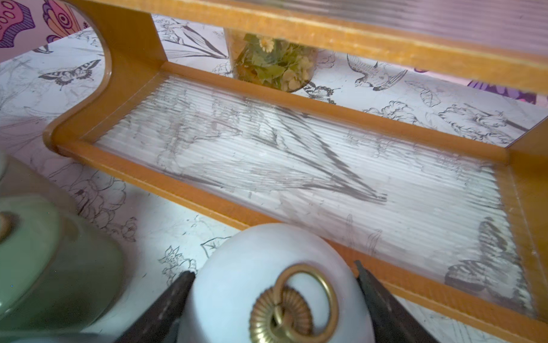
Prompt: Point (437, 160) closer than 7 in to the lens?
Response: no

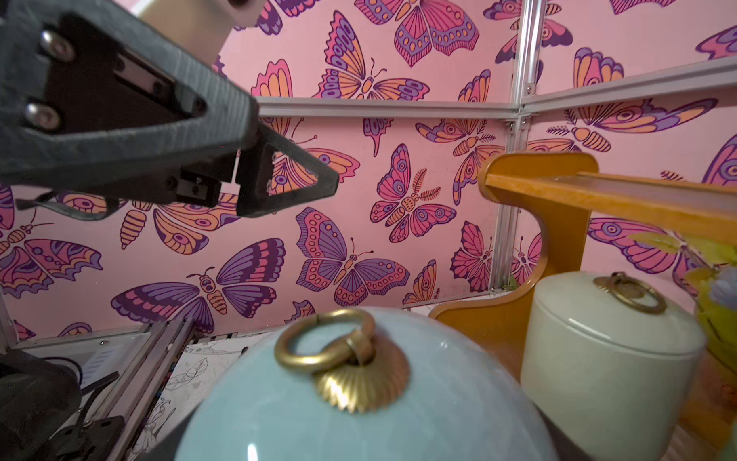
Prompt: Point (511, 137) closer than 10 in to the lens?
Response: no

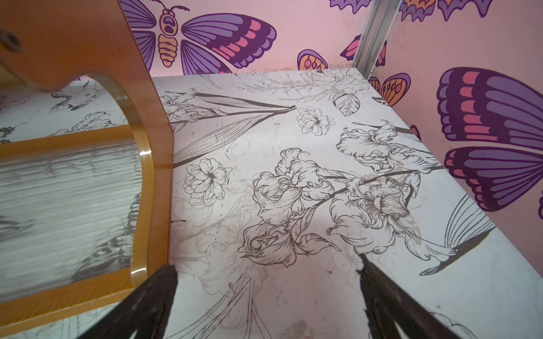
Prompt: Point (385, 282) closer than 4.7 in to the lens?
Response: yes

